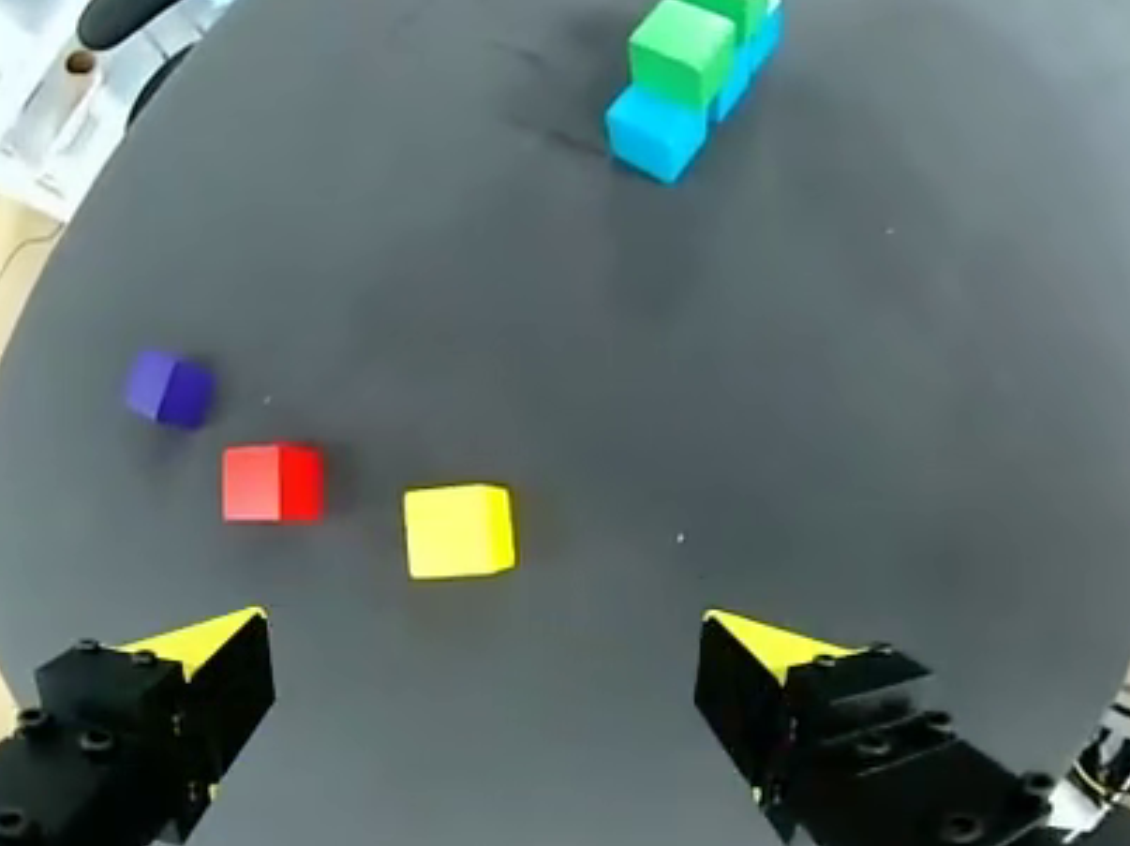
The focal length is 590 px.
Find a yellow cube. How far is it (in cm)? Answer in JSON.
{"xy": [459, 526], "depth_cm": 19.3}
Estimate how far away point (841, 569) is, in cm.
17.9
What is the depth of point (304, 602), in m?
0.24
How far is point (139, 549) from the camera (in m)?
0.27
